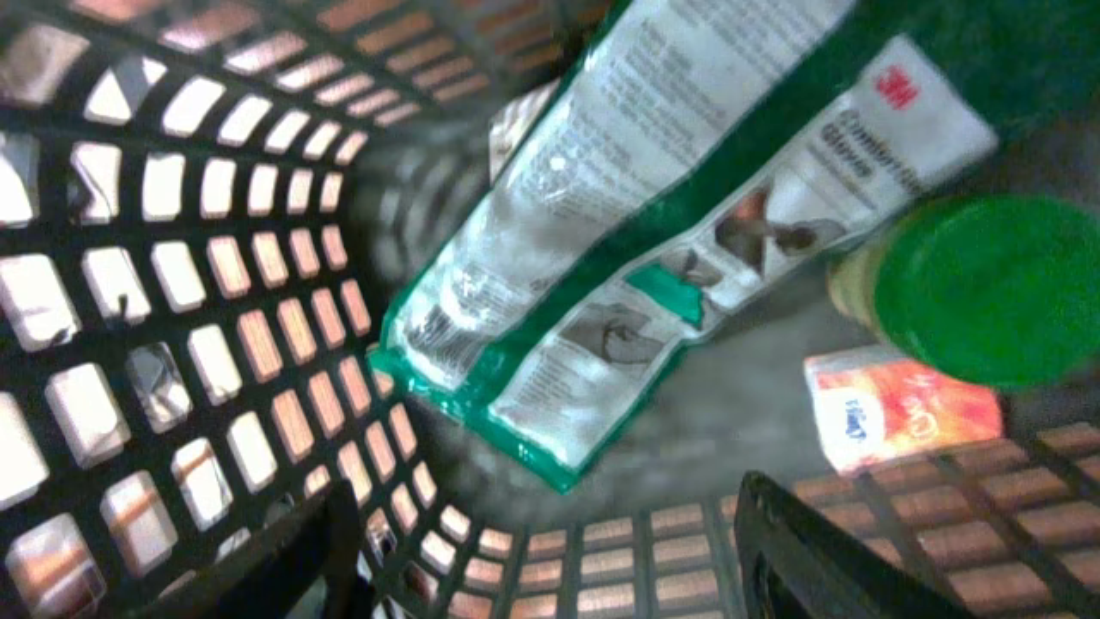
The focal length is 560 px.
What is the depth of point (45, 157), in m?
0.164
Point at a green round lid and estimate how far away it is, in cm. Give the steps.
Position in the image: (987, 286)
Endpoints: (987, 198), (987, 384)
Size in the image = 384 - 198 = 186 px
Actual size ≈ 6.6 cm
Depth = focal length × actual size / size in the image = 560 × 6.6 / 186 = 19.9 cm
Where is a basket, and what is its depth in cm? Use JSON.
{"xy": [246, 164], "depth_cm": 22.9}
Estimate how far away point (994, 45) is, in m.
0.174
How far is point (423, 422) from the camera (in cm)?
32.2
